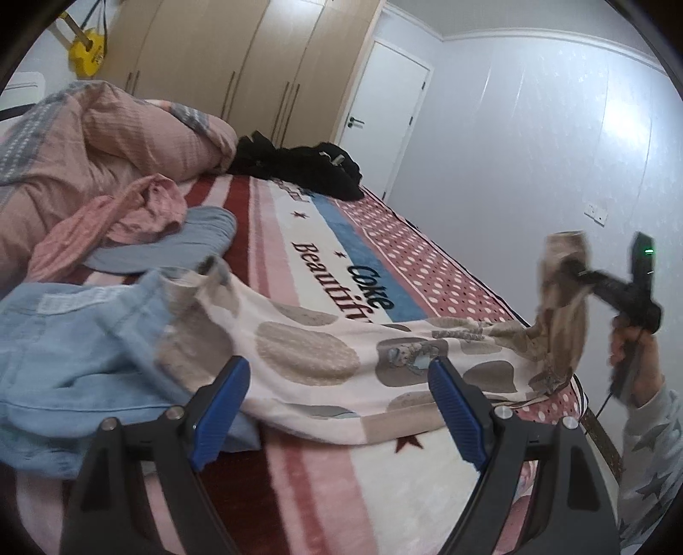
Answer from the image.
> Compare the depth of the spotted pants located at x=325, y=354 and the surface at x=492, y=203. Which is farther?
It would be the surface at x=492, y=203.
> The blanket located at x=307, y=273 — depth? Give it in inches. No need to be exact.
Its depth is about 18 inches.
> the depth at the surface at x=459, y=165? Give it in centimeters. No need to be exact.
It's about 203 centimeters away.
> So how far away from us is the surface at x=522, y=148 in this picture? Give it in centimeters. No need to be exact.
Around 141 centimeters.
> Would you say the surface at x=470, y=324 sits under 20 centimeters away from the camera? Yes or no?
No.
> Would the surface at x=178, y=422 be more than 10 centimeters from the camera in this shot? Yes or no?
No.
